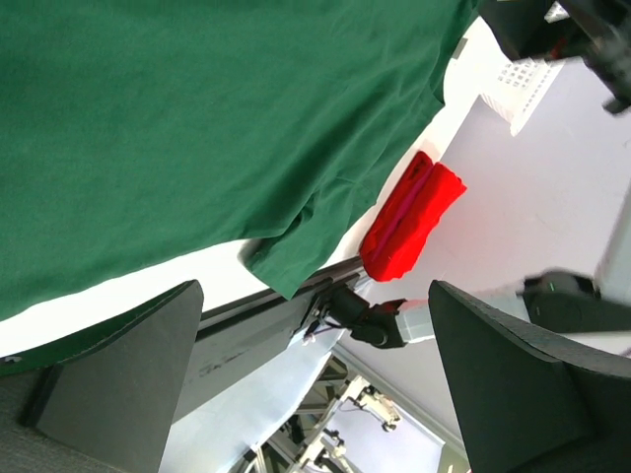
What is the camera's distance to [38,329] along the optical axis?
0.208 metres

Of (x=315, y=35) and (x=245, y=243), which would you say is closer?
(x=315, y=35)

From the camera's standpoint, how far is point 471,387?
0.355 feet

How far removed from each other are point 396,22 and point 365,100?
0.226ft

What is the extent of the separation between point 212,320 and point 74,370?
31.4 centimetres

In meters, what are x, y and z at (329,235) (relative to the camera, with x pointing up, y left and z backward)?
(0.010, -0.015, -0.491)

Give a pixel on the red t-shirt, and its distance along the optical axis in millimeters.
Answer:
[412,225], 684 millimeters

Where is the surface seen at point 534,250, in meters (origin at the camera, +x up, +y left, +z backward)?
(-0.017, -0.474, -0.839)

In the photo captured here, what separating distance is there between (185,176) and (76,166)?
66 millimetres

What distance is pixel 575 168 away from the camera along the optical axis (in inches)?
30.91

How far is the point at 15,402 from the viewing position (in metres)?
0.059

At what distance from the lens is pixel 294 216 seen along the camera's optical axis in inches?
13.97

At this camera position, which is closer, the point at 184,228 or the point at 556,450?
the point at 556,450

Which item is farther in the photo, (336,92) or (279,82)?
(336,92)

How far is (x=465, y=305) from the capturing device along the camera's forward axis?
113 mm

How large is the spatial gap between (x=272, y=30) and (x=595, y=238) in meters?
0.833

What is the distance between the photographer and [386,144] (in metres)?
0.471

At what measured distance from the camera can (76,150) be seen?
167 millimetres
